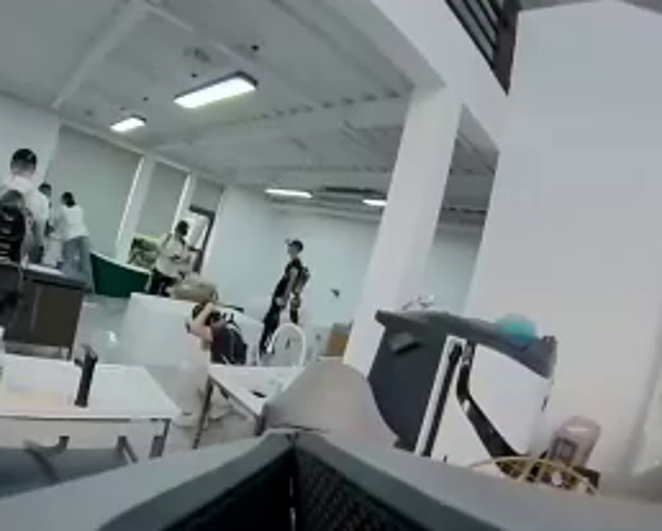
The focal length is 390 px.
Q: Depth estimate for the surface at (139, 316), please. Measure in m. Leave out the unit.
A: 3.815
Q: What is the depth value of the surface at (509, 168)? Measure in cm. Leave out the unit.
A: 277.8
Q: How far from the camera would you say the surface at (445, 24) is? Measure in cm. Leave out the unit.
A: 203.7
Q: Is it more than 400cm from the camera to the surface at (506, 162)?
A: no
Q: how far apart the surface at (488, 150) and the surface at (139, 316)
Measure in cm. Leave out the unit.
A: 370.9
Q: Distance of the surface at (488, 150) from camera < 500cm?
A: yes
